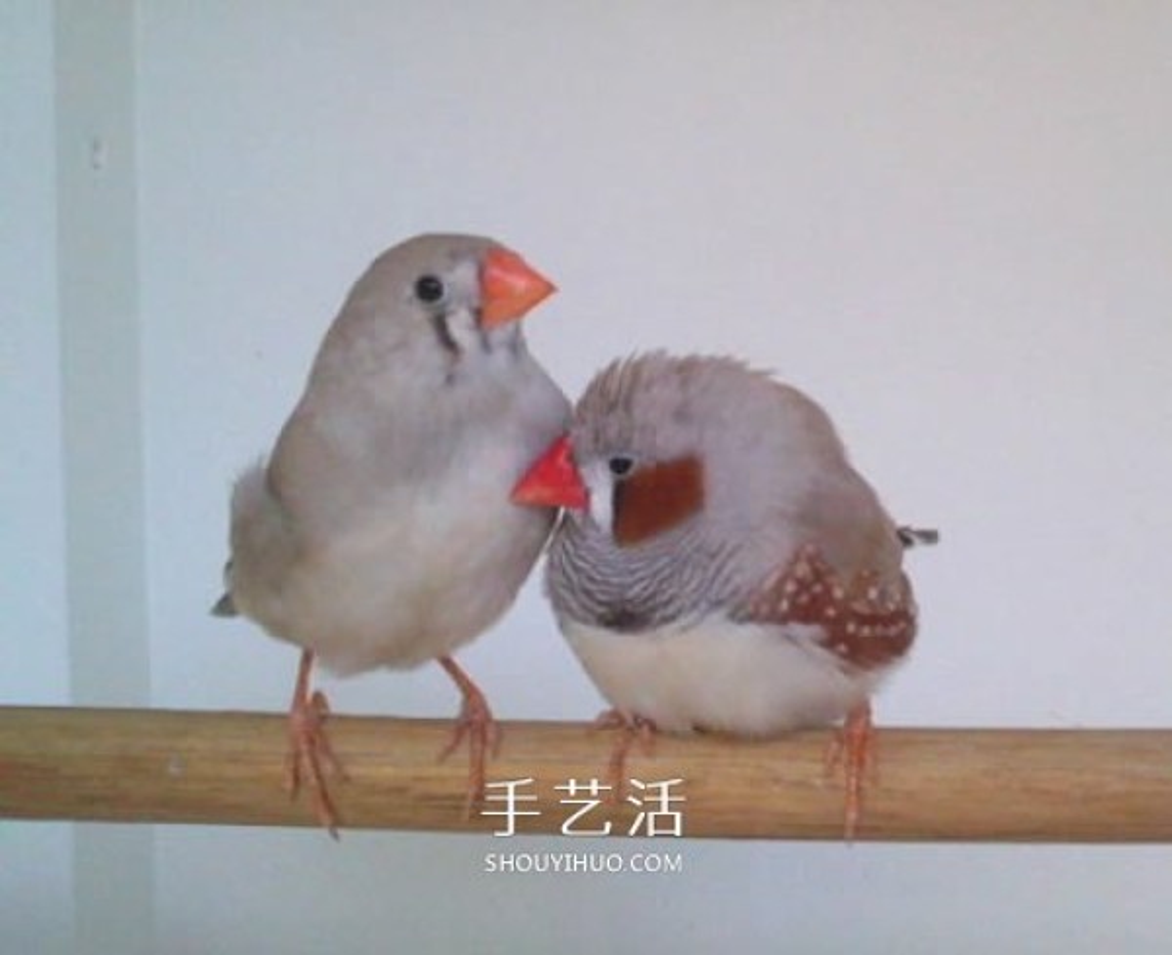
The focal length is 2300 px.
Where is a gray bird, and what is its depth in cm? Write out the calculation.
Location: (403, 487)
Opposite edges: (321, 821), (473, 241)
Size in pixels = √((473 - 321)² + (821 - 241)²) = 600 px
Real size ≈ 7.0 cm
Distance from the camera = focal length × real size / size in pixels = 2300 × 7.0 / 600 = 26.8 cm
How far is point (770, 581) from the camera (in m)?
0.262
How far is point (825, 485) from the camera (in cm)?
26.9
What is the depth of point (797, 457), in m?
0.268
